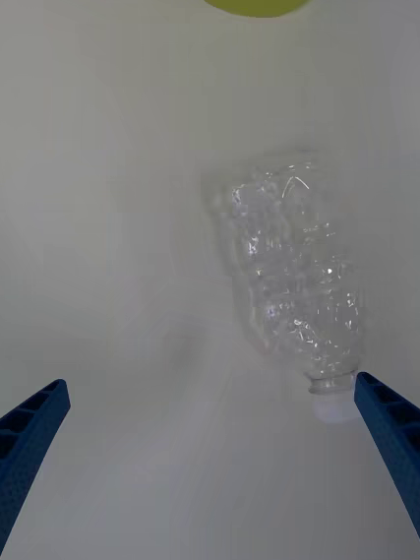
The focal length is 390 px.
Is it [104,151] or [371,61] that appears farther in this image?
[371,61]

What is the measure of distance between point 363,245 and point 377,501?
17.3cm

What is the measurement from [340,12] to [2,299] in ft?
1.148

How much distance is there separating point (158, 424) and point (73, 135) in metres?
0.186

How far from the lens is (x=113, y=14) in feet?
0.887

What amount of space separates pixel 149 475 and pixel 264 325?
11.1 centimetres

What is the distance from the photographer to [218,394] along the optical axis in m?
0.235

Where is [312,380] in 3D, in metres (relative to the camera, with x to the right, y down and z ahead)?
(0.067, 0.065, 0.251)

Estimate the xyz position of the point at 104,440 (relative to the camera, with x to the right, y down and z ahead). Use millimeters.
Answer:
(-58, 89, 214)

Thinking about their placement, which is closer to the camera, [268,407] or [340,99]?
[268,407]

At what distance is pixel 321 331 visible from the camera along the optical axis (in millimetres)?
256

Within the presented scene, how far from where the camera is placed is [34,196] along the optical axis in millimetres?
231

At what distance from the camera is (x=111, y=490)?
21.1 centimetres

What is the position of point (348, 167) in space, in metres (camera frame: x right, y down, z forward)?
(0.106, -0.086, 0.293)

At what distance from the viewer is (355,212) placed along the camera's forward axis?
285 millimetres

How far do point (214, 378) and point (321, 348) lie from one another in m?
0.074

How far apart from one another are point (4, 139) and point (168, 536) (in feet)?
0.822

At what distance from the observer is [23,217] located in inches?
8.92

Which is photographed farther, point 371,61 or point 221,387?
point 371,61

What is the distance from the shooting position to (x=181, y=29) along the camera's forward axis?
0.927ft

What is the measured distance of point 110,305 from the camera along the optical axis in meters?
0.228
